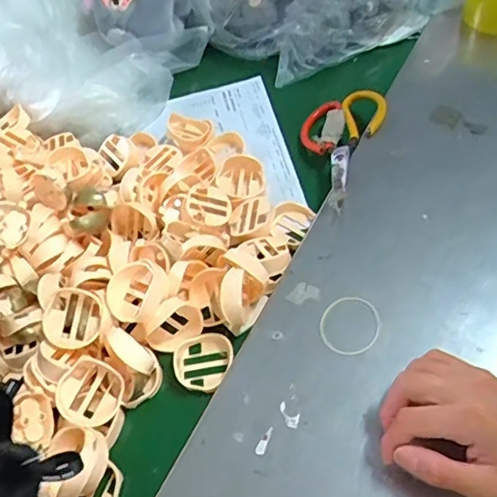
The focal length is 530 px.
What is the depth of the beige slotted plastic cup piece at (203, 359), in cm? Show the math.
Edge pixels: (172, 358), (233, 358)
Physical size ≈ 5.8 cm
Apparent size = 233 - 172 = 61 px
Distance from the camera = focal length · physical size / apparent size = 530 · 5.8 / 61 = 50.4 cm
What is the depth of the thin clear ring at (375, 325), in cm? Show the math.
Edge pixels: (318, 325), (381, 325)
Physical size ≈ 5.7 cm
Apparent size = 381 - 318 = 63 px
Distance from the camera = focal length · physical size / apparent size = 530 · 5.7 / 63 = 48.0 cm
